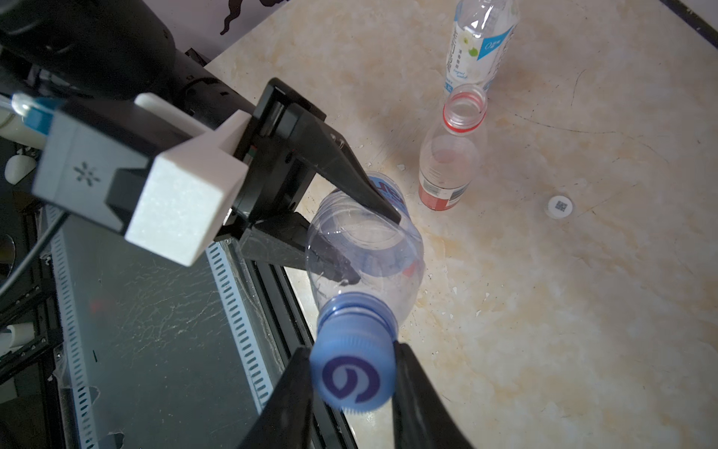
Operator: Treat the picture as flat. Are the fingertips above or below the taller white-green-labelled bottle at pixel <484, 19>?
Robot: Below.
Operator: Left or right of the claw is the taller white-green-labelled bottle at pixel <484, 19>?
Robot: Right.
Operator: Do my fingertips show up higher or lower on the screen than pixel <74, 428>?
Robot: Higher.
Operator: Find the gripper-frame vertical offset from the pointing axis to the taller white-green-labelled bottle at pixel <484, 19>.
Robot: Up: 14 cm.
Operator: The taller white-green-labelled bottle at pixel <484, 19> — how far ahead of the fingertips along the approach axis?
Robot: 24 cm.
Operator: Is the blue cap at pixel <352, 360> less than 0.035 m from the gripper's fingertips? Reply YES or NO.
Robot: YES.
